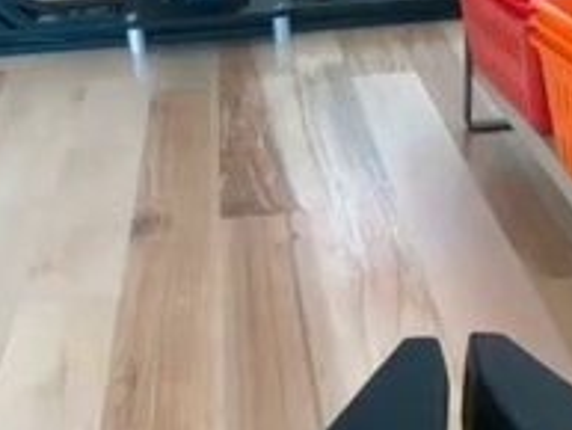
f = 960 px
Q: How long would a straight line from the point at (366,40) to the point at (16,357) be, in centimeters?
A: 44.5
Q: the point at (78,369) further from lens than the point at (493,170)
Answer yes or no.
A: No.
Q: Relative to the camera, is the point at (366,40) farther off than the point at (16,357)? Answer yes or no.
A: Yes.
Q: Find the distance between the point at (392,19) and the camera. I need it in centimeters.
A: 80.8
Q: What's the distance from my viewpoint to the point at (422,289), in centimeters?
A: 43.1
